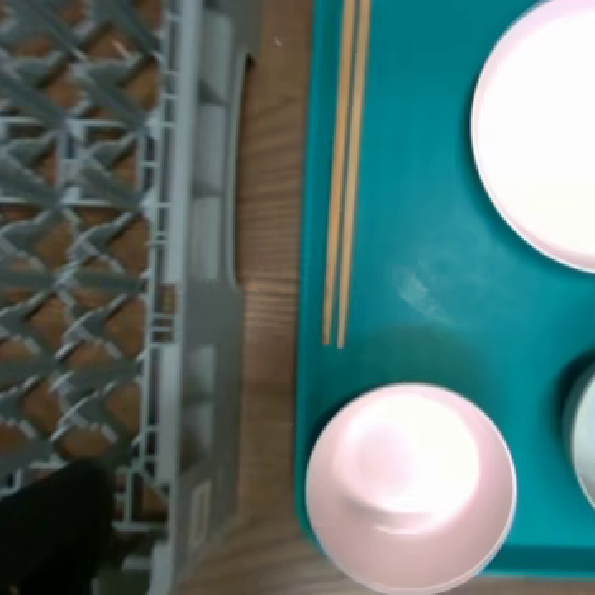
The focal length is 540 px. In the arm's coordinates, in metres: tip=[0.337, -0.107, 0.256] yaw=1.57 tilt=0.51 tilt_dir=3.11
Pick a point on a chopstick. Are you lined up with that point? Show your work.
Chopstick: at (344, 66)
Spot straight below the gripper: (357, 371)
Error right in the image ≈ -0.012 m
Error up in the image ≈ 0.202 m
Image right, in the arm's axes = (cos(yaw), sin(yaw)) = (cos(1.57), sin(1.57)) = (0.001, 1.000)
Image up, in the arm's axes = (-sin(yaw), cos(yaw)) = (-1.000, 0.001)
Move = error right × image right + error up × image up = -0.012 × (0.001, 1.000) + 0.202 × (-1.000, 0.001) = (-0.202, -0.012) m
Goal = tip + move = (0.337, -0.107) + (-0.202, -0.012) = (0.135, -0.119) m
Length of the move = √((-0.202)² + (-0.012)²) = 0.202 m
Lined up (within 0.02 m)? 0.202 ≥ 0.02, so no
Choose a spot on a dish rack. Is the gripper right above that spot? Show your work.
Dish rack: at (40, 298)
Spot straight below the gripper: (357, 371)
Error right in the image ≈ -0.204 m
Error up in the image ≈ 0.044 m
Image right, in the arm's axes = (cos(yaw), sin(yaw)) = (cos(1.57), sin(1.57)) = (0.001, 1.000)
Image up, in the arm's axes = (-sin(yaw), cos(yaw)) = (-1.000, 0.001)
Move = error right × image right + error up × image up = -0.204 × (0.001, 1.000) + 0.044 × (-1.000, 0.001) = (-0.044, -0.204) m
Goal = tip + move = (0.337, -0.107) + (-0.044, -0.204) = (0.293, -0.311) m
Length of the move = √((-0.044)² + (-0.204)²) = 0.209 m
Lined up (within 0.02 m)? 0.209 ≥ 0.02, so no
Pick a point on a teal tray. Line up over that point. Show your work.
Teal tray: at (476, 319)
Spot straight below the gripper: (357, 371)
Error right in the image ≈ 0.078 m
Error up in the image ≈ 0.035 m
Image right, in the arm's axes = (cos(yaw), sin(yaw)) = (cos(1.57), sin(1.57)) = (0.001, 1.000)
Image up, in the arm's axes = (-sin(yaw), cos(yaw)) = (-1.000, 0.001)
Move = error right × image right + error up × image up = 0.078 × (0.001, 1.000) + 0.035 × (-1.000, 0.001) = (-0.035, 0.078) m
Goal = tip + move = (0.337, -0.107) + (-0.035, 0.078) = (0.302, -0.029) m
Length of the move = √((-0.035)² + 0.078²) = 0.085 m
Already lined up (within 0.02 m)? 0.085 ≥ 0.02, so no
